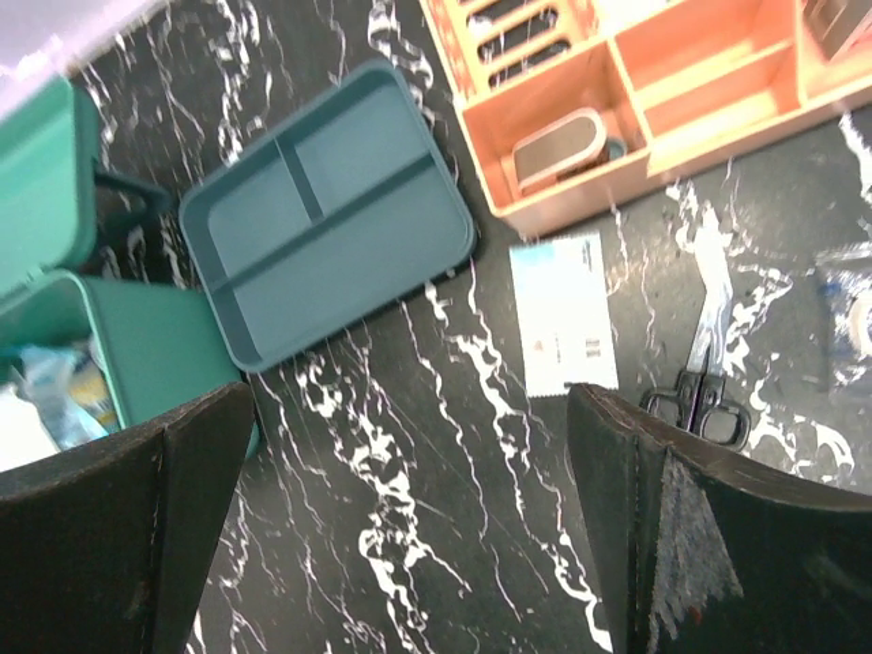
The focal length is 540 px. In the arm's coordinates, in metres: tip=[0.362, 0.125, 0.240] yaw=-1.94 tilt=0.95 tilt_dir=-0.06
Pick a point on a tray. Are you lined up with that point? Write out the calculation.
Tray: pixel (706, 81)
Where the gripper would land if lowered straight down: (546, 358)
Offset right in the image ≈ 0.092 m
Offset up in the image ≈ 0.146 m
Image right, in the arm's axes = (cos(yaw), sin(yaw)) = (cos(-1.94), sin(-1.94)) = (-0.361, -0.933)
Image up, in the arm's axes = (-sin(yaw), cos(yaw)) = (0.933, -0.361)
Move = offset right × image right + offset up × image up = 0.092 × (-0.361, -0.933) + 0.146 × (0.933, -0.361) = (0.103, -0.139) m
Goal = tip + move = (0.362, 0.125) + (0.103, -0.139) = (0.465, -0.014) m
Length of the move = √(0.103² + (-0.139)²) = 0.173 m
Lined up (within 0.02 m)? 0.173 ≥ 0.02, so no
